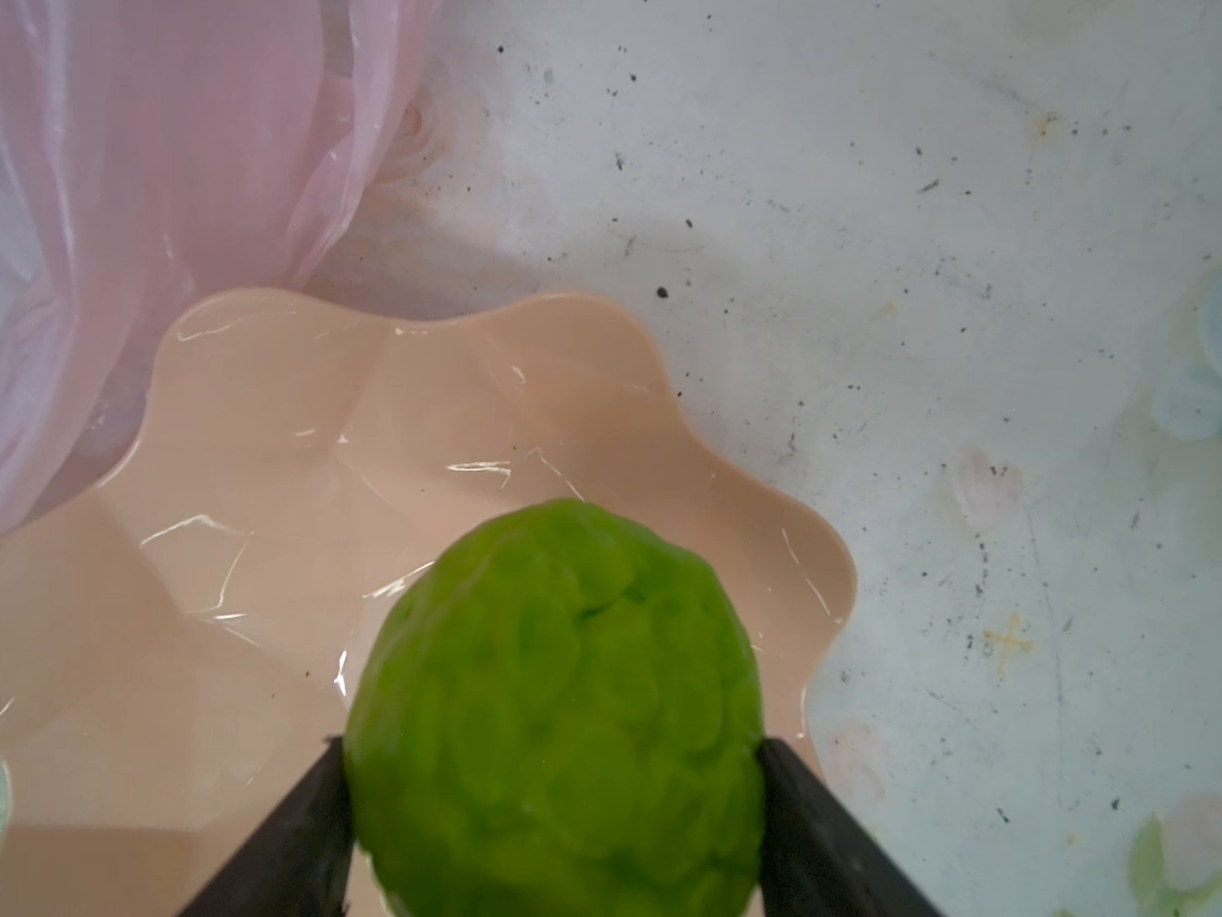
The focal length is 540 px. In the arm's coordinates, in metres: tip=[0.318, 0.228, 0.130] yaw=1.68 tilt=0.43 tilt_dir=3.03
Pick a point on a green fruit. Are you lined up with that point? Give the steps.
Green fruit: at (553, 732)
Going straight down, the gripper lands at: (550, 772)
Offset right in the picture ≈ -0.002 m
Offset up in the picture ≈ 0.018 m
Picture right, in the arm's axes = (cos(yaw), sin(yaw)) = (cos(1.68), sin(1.68)) = (-0.109, 0.994)
Picture up, in the arm's axes = (-sin(yaw), cos(yaw)) = (-0.994, -0.109)
Move = offset right × picture right + offset up × picture up = -0.002 × (-0.109, 0.994) + 0.018 × (-0.994, -0.109) = (-0.018, -0.004) m
New position = tip + move = (0.318, 0.228) + (-0.018, -0.004) = (0.300, 0.224) m
Distance to move = √((-0.018)² + (-0.004)²) = 0.018 m
Lined up (within 0.02 m)? 0.018 < 0.02, so yes
